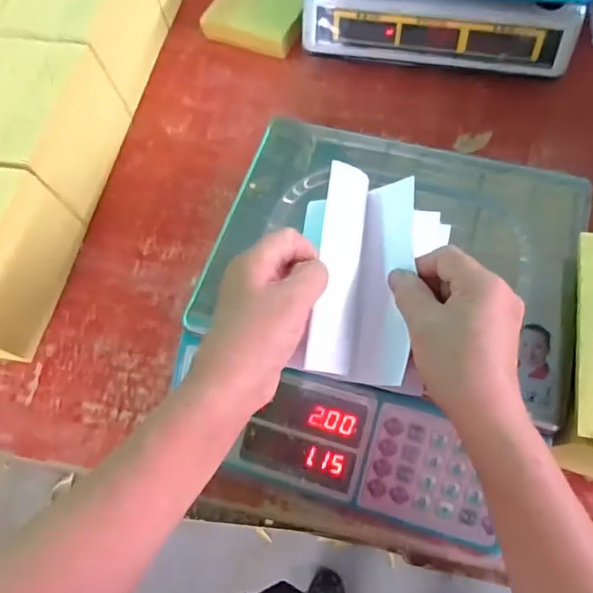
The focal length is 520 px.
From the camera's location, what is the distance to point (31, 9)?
60.3cm

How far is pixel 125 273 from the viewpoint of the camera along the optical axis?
1.851 ft

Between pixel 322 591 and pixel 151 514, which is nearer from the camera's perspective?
pixel 151 514

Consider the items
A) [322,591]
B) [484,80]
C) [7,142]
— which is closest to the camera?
[7,142]

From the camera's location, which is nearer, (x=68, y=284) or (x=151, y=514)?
(x=151, y=514)

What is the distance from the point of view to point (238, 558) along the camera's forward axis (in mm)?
1156

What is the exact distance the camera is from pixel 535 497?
0.273 metres

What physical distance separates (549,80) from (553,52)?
3.7 centimetres

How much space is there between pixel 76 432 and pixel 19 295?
0.461ft

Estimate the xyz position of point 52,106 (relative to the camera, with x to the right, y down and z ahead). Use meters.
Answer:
(-0.236, -0.183, 0.529)

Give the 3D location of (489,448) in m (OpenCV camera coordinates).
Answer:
(0.110, 0.088, 0.288)

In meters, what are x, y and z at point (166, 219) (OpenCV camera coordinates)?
(-0.143, -0.084, 0.590)

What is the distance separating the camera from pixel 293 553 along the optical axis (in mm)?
1187

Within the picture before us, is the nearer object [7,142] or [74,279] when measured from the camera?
[7,142]

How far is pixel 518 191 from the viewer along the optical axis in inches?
17.13

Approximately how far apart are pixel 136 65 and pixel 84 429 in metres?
0.446

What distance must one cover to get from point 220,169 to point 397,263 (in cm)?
31.6

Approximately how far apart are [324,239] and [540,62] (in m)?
0.422

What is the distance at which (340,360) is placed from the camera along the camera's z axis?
0.360 metres

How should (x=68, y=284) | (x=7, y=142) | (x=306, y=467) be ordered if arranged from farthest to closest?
(x=68, y=284) → (x=7, y=142) → (x=306, y=467)

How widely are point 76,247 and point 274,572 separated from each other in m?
0.924

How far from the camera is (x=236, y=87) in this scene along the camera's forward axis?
2.205ft

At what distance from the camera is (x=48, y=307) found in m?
0.545
